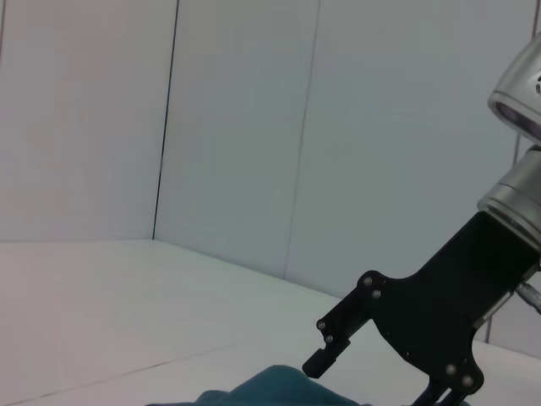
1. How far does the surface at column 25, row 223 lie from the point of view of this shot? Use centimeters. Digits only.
100.5
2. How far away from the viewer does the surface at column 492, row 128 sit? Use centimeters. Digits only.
78.4
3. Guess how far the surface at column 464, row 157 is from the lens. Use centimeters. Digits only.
80.8
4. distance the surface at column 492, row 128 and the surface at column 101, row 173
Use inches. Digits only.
30.4
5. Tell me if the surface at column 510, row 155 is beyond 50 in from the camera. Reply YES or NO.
NO
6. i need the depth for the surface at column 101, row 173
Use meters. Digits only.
1.116
